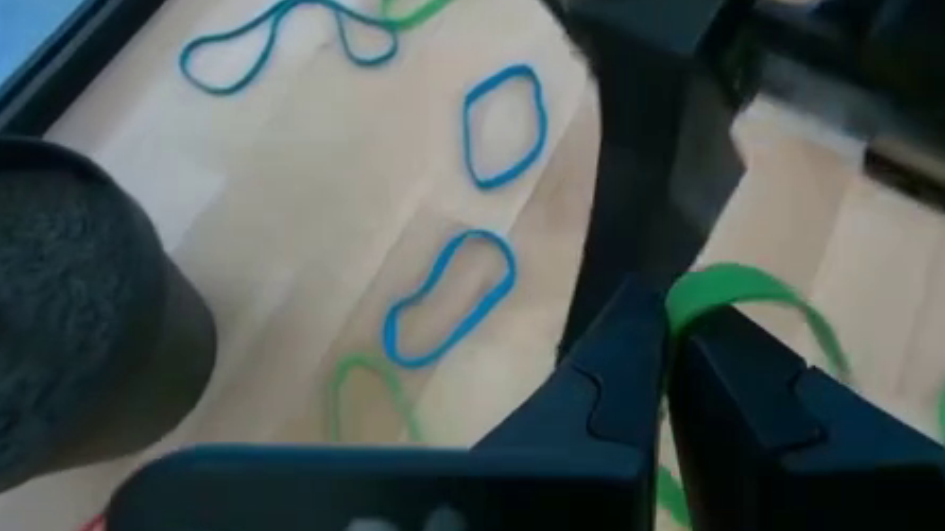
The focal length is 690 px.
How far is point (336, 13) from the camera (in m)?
0.38
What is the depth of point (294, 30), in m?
0.38
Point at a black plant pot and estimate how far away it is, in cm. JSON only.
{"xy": [52, 326], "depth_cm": 22.7}
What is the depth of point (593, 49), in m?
0.13
